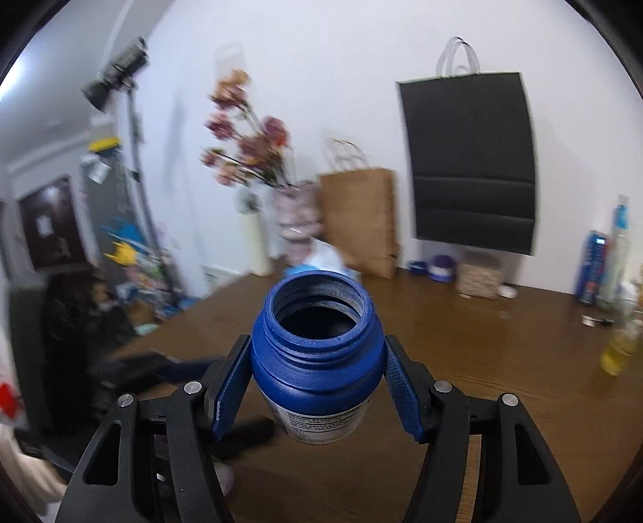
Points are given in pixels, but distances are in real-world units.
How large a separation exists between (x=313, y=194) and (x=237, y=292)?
33.2 cm

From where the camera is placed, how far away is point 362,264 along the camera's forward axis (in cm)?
62.6

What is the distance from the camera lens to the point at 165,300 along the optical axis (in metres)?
1.68

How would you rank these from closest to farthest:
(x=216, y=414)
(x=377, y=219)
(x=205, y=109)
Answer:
(x=216, y=414), (x=377, y=219), (x=205, y=109)

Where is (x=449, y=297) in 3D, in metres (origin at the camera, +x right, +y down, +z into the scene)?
(0.279, 0.050, 0.469)

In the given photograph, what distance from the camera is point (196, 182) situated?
1.08 metres

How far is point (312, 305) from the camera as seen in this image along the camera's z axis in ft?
0.37

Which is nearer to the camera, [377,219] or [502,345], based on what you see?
[502,345]

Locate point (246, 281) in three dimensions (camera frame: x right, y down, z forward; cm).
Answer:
(-20.6, 2.3, 69.6)

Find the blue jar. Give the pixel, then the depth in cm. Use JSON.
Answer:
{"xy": [317, 354], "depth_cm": 7.9}

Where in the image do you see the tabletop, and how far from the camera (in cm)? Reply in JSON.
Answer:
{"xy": [502, 362], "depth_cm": 28.1}

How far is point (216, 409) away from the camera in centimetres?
6.3

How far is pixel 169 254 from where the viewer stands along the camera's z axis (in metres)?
1.71

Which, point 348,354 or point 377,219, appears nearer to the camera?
point 348,354

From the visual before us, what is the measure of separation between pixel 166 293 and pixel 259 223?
149.1 centimetres

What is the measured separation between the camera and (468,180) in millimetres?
352

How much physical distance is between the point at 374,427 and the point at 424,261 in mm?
461

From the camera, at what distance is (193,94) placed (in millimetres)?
842

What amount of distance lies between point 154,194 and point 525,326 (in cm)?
213.2
